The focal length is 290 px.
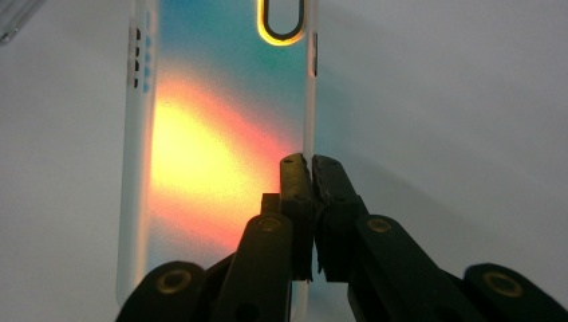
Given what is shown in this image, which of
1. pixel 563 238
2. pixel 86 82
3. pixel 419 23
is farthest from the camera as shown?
pixel 86 82

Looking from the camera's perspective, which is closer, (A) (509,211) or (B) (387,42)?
(A) (509,211)

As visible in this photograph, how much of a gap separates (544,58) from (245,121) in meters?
0.147

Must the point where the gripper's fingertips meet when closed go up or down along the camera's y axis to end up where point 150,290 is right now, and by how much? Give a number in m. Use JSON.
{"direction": "down", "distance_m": 0.017}

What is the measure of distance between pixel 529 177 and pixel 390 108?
6.8 centimetres

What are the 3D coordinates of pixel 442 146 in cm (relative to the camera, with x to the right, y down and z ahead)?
(7.5, -0.6, 13.7)

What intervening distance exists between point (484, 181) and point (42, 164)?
0.232 meters

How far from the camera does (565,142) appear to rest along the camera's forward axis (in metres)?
0.129

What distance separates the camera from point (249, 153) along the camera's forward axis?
0.093 metres

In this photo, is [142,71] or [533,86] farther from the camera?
[533,86]

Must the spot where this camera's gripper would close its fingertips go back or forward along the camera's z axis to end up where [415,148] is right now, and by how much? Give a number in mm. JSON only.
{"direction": "forward", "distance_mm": 26}

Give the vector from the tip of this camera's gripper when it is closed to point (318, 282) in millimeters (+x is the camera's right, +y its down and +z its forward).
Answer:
(6, 44, 8)

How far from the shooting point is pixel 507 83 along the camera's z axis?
13.8 centimetres

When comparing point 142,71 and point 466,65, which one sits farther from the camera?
point 466,65

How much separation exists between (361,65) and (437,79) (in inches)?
1.49

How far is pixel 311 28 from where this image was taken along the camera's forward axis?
0.090m

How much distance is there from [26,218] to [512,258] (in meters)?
0.244

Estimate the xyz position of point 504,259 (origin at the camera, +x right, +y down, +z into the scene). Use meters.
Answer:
(0.095, 0.043, 0.124)

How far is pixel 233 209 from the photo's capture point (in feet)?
0.310

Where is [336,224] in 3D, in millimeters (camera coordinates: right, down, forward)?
(13, 16, 72)

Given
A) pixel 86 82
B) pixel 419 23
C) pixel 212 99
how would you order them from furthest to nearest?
pixel 86 82
pixel 419 23
pixel 212 99

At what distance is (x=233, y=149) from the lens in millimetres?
93

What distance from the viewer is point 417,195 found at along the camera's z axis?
5.28 inches

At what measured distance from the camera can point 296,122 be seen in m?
0.092

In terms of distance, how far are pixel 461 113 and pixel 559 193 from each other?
5.2 centimetres

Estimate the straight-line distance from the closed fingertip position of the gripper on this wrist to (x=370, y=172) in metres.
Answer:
0.042

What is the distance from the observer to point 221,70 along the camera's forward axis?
0.305ft
